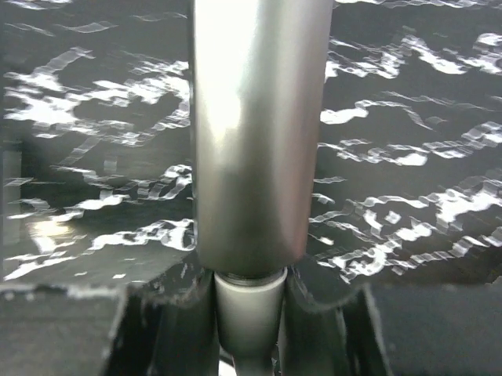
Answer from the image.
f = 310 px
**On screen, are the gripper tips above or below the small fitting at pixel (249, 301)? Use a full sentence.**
In the photo, the gripper tips are above the small fitting at pixel (249, 301).

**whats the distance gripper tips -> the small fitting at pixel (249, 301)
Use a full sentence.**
The small fitting at pixel (249, 301) is located 61 millimetres from the end effector's fingertips.

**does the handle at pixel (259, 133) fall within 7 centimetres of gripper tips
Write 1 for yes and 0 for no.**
0

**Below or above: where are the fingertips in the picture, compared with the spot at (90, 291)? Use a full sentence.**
The fingertips appear above the spot at (90, 291) in the picture.

